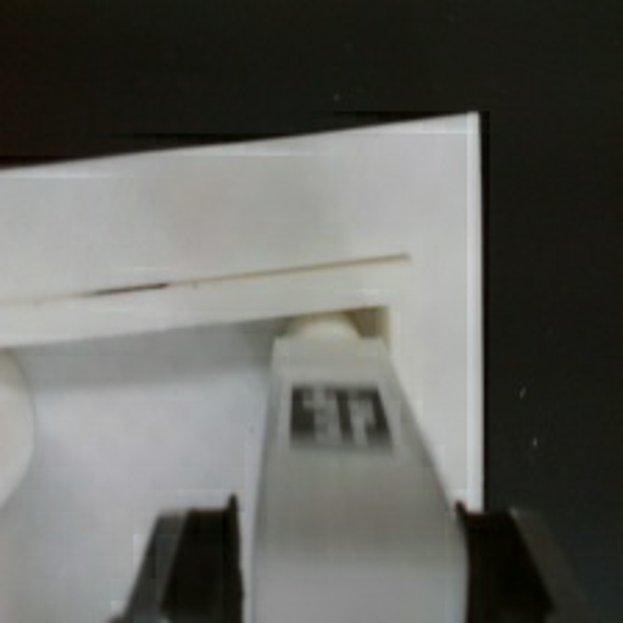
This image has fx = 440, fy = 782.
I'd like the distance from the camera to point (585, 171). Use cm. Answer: 15.5
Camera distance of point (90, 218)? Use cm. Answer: 12.2
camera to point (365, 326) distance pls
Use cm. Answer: 13.3
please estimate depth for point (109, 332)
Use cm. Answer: 12.5
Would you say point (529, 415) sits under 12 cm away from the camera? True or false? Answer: false
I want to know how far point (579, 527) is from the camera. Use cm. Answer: 16.8
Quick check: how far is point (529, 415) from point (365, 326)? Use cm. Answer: 7.3
